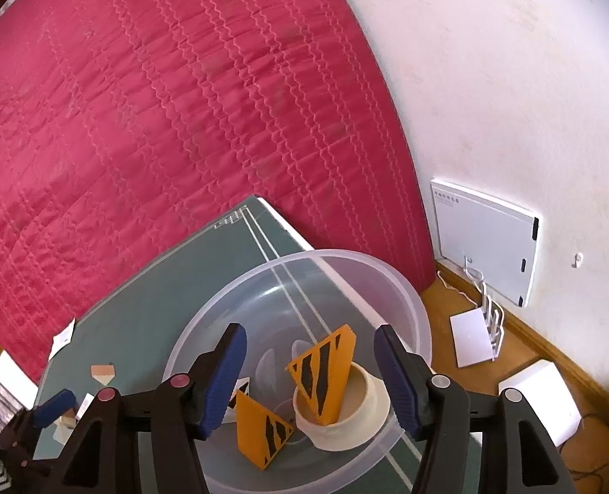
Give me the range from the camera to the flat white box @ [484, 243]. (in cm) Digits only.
67.8
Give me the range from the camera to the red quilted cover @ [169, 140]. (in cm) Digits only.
54.1
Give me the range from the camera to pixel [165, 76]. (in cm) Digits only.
47.8
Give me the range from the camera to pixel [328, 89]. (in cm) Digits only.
62.2
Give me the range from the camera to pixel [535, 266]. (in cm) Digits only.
51.1
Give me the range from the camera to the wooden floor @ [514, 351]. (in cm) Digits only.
64.4
